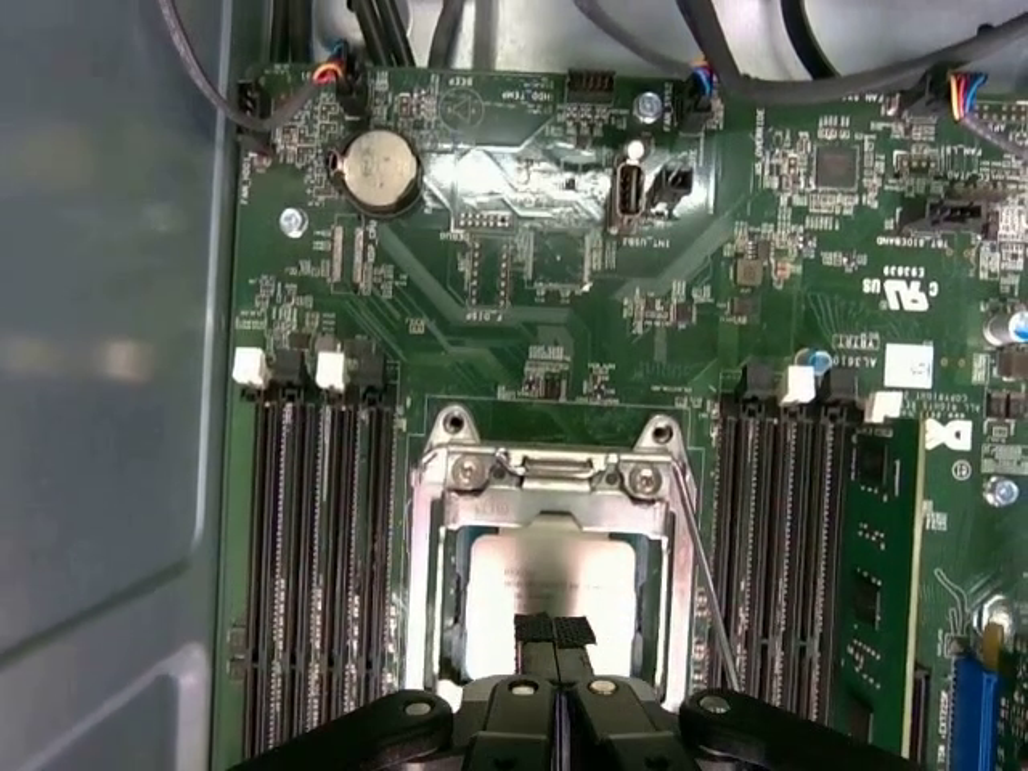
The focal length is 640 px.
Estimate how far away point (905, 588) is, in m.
0.140
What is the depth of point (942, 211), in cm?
16.3
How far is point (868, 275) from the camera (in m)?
0.171
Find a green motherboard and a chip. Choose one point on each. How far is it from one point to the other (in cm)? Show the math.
Green motherboard: pixel (572, 256), depth: about 17.2 cm
Chip: pixel (837, 164), depth: about 17.1 cm
Difference across the image: about 7.6 cm
Depth difference = 17.2 - 17.1 = 0.1 cm
Straight-line distance = sqrt(difference across the image^2 + depth difference^2) = sqrt(7.6^2 + 0.1^2) = 7.6 cm
